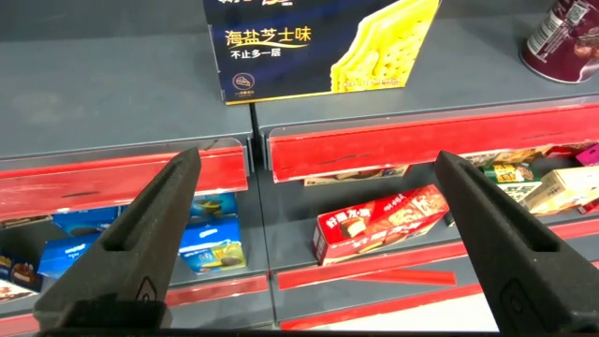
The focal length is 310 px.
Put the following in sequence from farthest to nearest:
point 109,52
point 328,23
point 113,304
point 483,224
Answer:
point 109,52, point 328,23, point 483,224, point 113,304

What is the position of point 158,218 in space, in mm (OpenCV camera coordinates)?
(-39, 14, 84)

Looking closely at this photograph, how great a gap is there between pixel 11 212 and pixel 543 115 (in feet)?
1.396

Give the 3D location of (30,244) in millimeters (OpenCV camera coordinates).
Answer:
(-482, 135, 540)

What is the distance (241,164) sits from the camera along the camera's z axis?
23.2 centimetres

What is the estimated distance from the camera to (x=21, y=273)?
1.572 feet

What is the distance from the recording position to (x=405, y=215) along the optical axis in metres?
0.511

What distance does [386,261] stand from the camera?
0.590 metres

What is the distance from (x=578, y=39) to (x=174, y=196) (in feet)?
1.069

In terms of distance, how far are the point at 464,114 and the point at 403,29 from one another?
0.298 ft

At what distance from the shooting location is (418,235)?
592 mm

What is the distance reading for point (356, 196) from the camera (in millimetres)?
640

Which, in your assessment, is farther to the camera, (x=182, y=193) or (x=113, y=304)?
(x=182, y=193)

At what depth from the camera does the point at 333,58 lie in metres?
0.221

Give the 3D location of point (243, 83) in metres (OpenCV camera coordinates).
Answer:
(-0.040, -0.063, 0.224)

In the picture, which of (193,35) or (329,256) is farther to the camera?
(329,256)

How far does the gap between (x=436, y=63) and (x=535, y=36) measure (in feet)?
0.294

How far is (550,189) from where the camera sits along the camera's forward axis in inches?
20.81

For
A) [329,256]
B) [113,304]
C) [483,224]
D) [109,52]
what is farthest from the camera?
[329,256]

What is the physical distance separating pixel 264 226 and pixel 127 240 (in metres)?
0.531

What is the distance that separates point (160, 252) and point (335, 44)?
179 millimetres

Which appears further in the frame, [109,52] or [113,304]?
[109,52]

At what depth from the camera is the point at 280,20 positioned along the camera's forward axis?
0.189 metres
